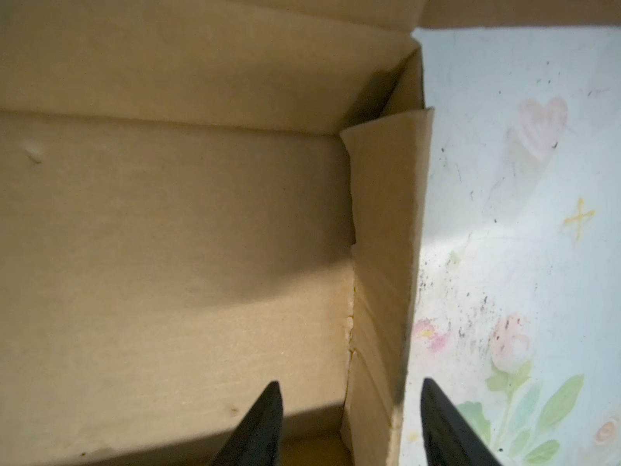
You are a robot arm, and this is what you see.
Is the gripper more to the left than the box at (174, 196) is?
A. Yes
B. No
B

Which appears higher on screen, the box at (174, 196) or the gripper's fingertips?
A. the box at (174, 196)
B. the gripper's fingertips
A

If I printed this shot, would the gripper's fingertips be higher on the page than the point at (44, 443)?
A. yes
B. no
A

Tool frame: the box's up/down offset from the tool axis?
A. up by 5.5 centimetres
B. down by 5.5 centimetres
A

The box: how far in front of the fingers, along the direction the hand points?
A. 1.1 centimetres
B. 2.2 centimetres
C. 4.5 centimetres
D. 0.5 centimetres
C

